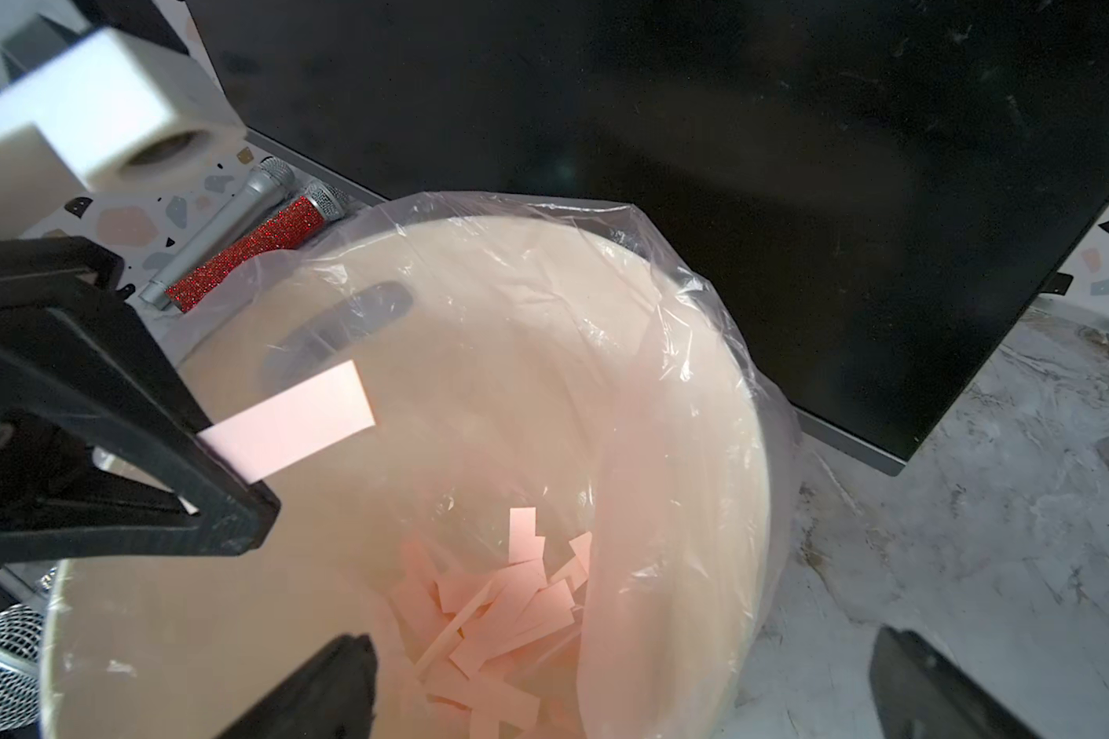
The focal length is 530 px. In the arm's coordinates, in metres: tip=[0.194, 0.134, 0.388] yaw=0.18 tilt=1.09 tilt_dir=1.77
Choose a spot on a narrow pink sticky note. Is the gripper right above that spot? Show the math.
Narrow pink sticky note: pixel (306, 418)
Going straight down, the gripper lands at: (639, 707)
Error right in the image ≈ -0.096 m
Error up in the image ≈ 0.061 m
Image right, in the arm's axes = (cos(yaw), sin(yaw)) = (cos(0.18), sin(0.18)) = (0.984, 0.179)
Image up, in the arm's axes = (-sin(yaw), cos(yaw)) = (-0.179, 0.984)
Move = error right * image right + error up * image up = -0.096 * (0.984, 0.179) + 0.061 * (-0.179, 0.984) = (-0.105, 0.043) m
Target = tip + move = (0.194, 0.134) + (-0.105, 0.043) = (0.089, 0.177) m
Distance to move = sqrt((-0.105)^2 + 0.043^2) = 0.113 m
Lined up (within 0.02 m)? 0.113 >= 0.02, so no
